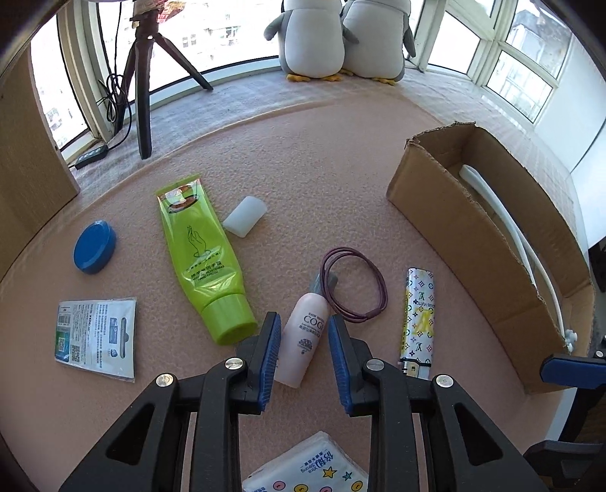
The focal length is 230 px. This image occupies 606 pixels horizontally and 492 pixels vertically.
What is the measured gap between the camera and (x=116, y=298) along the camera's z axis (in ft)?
0.426

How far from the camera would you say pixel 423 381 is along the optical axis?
7.0 cm

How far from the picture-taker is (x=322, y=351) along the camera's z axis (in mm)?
134

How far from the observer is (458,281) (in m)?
0.163

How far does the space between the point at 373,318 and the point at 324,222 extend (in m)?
0.080

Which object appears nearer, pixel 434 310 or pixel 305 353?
pixel 305 353

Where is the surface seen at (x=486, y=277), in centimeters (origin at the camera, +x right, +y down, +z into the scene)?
(13.3, 1.5, 13.3)

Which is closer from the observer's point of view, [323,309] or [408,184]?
[323,309]

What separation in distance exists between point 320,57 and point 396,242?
354 mm

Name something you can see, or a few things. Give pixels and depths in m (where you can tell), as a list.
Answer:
- blue lid [94,246]
- green hand-cream tube [201,258]: 0.142 m
- tissue pack [314,468]
- small pink bottle [303,340]: 0.116 m
- white block [244,216]: 0.162 m
- patterned lighter [418,322]: 0.135 m

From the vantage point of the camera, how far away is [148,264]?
0.150m

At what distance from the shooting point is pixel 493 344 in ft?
0.452

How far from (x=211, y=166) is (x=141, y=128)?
118 millimetres

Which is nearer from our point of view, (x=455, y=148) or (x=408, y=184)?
(x=408, y=184)

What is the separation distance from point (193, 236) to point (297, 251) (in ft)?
0.246

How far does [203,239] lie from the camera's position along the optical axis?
0.150 metres

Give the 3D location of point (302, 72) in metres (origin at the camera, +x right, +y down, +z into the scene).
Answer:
(-0.005, -0.329, 0.318)

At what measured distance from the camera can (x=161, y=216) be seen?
0.164 m
